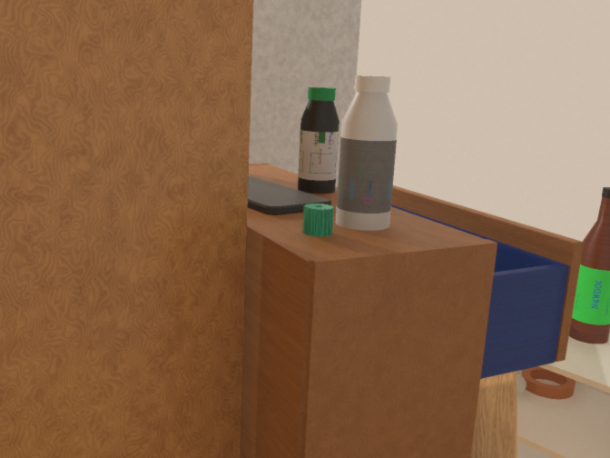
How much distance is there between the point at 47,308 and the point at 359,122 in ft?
0.943

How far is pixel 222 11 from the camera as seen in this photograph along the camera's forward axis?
1.595ft

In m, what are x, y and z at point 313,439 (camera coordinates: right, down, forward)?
(0.006, 0.162, 0.507)

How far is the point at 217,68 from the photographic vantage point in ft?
1.617

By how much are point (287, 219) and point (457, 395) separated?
0.213 metres

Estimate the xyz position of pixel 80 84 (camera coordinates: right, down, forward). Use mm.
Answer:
(-143, -92, 412)

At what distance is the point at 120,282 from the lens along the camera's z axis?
464 millimetres

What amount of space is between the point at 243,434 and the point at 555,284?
0.322 metres

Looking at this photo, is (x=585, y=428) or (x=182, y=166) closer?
(x=182, y=166)

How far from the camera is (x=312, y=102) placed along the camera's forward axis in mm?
711

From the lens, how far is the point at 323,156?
715 millimetres

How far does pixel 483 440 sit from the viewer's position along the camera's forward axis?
783mm

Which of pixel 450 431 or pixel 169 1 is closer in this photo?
pixel 169 1

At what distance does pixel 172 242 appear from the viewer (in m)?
0.493

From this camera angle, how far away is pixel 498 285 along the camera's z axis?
1.942 ft

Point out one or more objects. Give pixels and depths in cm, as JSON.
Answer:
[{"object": "bottle", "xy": [319, 143], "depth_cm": 71.1}, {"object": "gear", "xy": [318, 220], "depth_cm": 53.9}]

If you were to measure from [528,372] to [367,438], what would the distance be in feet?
3.506

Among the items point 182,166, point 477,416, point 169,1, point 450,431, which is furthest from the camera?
point 477,416
